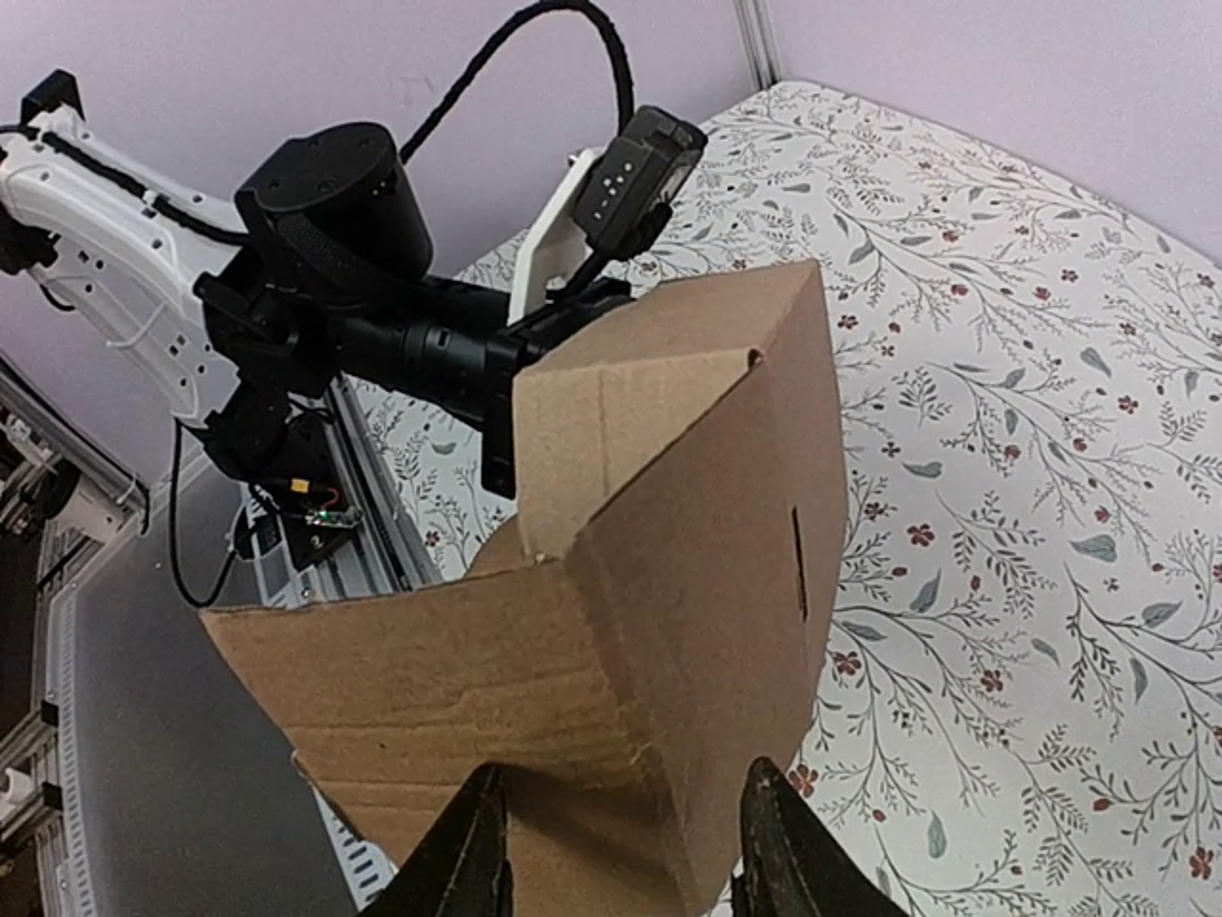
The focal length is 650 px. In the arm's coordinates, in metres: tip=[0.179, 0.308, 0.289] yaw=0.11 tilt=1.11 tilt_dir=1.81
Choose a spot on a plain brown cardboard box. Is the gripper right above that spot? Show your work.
Plain brown cardboard box: at (625, 648)
Where the gripper would land: (621, 790)
Gap right in the picture ≈ 0.008 m
Gap up in the picture ≈ 0.013 m
Picture right, in the arm's axes = (cos(yaw), sin(yaw)) = (cos(0.11), sin(0.11)) = (0.994, 0.110)
Picture up, in the arm's axes = (-sin(yaw), cos(yaw)) = (-0.110, 0.994)
Move = gap right × picture right + gap up × picture up = 0.008 × (0.994, 0.110) + 0.013 × (-0.110, 0.994) = (0.007, 0.014) m
Target = tip + move = (0.179, 0.308) + (0.007, 0.014) = (0.186, 0.322) m
Length of the move = √(0.007² + 0.014²) = 0.016 m
Lined up (within 0.02 m)? 0.016 < 0.02, so yes
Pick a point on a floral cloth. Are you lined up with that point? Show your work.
Floral cloth: at (1012, 753)
Where the gripper would land: (621, 790)
Gap right in the picture ≈ 0.151 m
Gap up in the picture ≈ 0.029 m
Picture right, in the arm's axes = (cos(yaw), sin(yaw)) = (cos(0.11), sin(0.11)) = (0.994, 0.110)
Picture up, in the arm's axes = (-sin(yaw), cos(yaw)) = (-0.110, 0.994)
Move = gap right × picture right + gap up × picture up = 0.151 × (0.994, 0.110) + 0.029 × (-0.110, 0.994) = (0.147, 0.045) m
Target = tip + move = (0.179, 0.308) + (0.147, 0.045) = (0.326, 0.353) m
Length of the move = √(0.147² + 0.045²) = 0.154 m
Lined up (within 0.02 m)? 0.154 ≥ 0.02, so no
